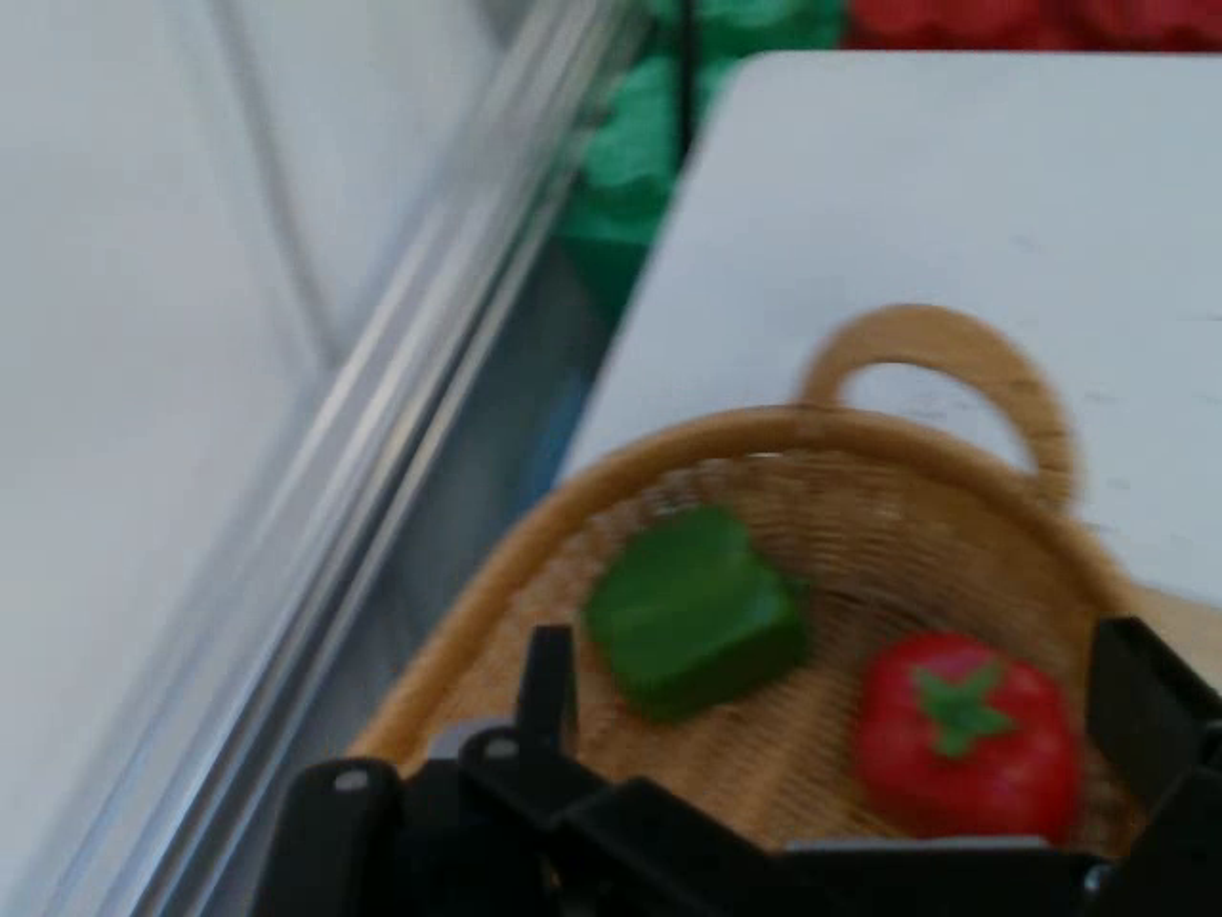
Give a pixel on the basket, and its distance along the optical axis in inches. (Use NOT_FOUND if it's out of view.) <917, 488>, 17.1 in
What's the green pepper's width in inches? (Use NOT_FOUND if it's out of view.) 2.8 in
